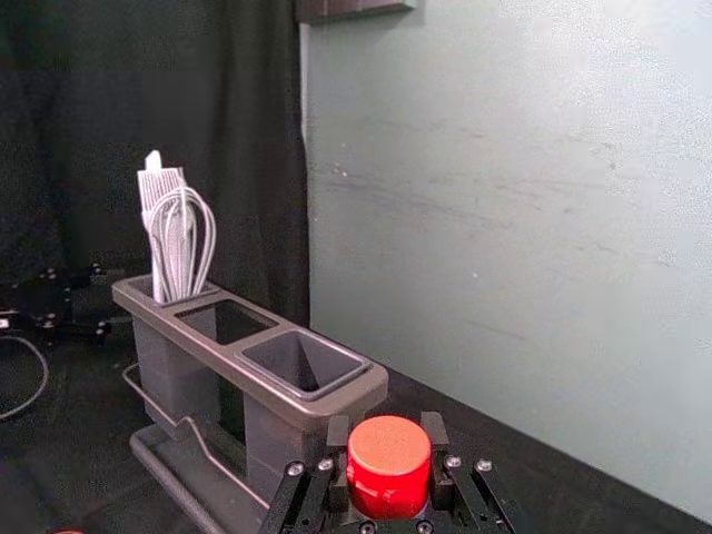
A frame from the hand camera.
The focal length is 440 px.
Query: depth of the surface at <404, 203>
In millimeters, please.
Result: Roughly 828 millimeters.
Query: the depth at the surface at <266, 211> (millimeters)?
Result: Maybe 980 millimeters.
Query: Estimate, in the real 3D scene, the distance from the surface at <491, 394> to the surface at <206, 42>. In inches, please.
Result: About 33.2 inches.
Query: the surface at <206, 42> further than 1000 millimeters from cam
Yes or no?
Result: No.
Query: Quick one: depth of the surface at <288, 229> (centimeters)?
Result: The surface at <288, 229> sits about 98.7 centimeters away.
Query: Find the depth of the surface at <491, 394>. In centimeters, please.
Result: It's 79.4 centimeters away.
